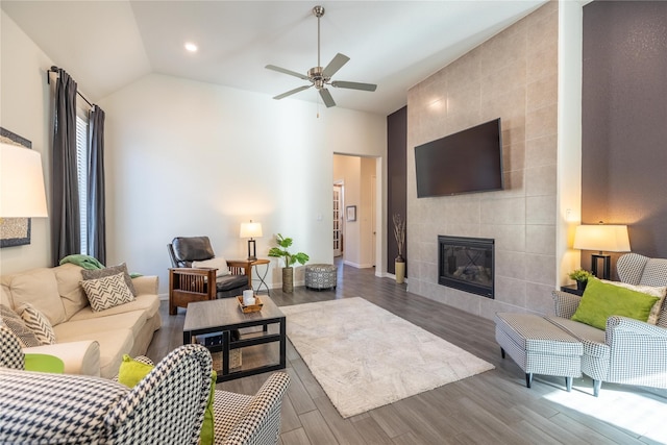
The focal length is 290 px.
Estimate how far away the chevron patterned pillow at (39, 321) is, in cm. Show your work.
Edge pixels: (24, 303), (52, 344)
Actual size: about 30.2 cm
Size in pixels = sqrt((52 - 24)^2 + (344 - 303)^2) = 50 px
Depth = focal length * actual size / size in pixels = 290 * 30.2 / 50 = 175.2 cm
